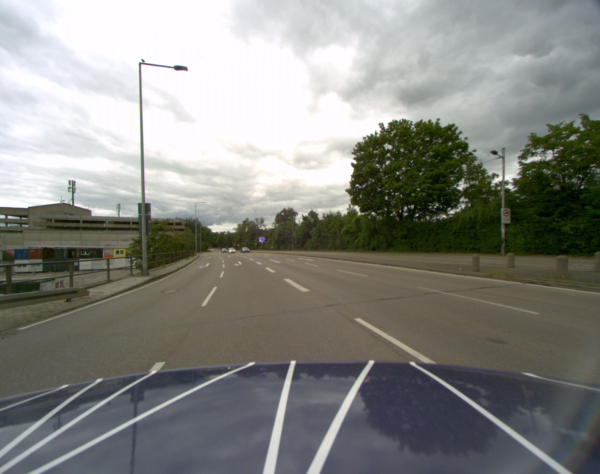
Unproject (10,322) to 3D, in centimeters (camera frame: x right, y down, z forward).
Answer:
(-677, 199, 516)

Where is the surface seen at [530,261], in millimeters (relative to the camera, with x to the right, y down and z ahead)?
(14634, 1598, 15116)

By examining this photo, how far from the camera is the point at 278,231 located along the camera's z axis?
227 ft

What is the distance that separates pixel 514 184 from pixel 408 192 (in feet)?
27.1

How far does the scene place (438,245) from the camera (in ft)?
81.7

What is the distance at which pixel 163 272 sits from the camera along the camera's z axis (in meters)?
15.2

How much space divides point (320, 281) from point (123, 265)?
72084 mm

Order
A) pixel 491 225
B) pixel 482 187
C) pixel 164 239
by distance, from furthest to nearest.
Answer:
pixel 164 239
pixel 482 187
pixel 491 225

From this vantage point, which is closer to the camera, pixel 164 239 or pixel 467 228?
pixel 467 228

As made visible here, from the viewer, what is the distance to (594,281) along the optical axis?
7.60m

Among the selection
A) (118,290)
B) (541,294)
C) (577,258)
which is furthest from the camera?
(577,258)

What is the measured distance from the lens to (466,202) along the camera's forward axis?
74.2 ft

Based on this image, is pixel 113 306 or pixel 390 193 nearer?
pixel 113 306

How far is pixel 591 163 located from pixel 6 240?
128 m

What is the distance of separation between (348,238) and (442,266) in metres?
25.0

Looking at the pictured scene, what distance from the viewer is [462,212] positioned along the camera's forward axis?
21353mm

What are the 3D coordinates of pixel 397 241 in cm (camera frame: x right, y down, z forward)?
(1259, 59, 3036)

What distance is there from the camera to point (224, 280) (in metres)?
11.5

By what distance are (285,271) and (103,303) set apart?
29.3ft

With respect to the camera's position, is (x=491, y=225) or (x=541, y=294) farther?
(x=491, y=225)

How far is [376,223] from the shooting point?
33.0 metres

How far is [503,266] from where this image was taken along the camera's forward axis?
13.3 meters

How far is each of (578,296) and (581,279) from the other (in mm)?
2718
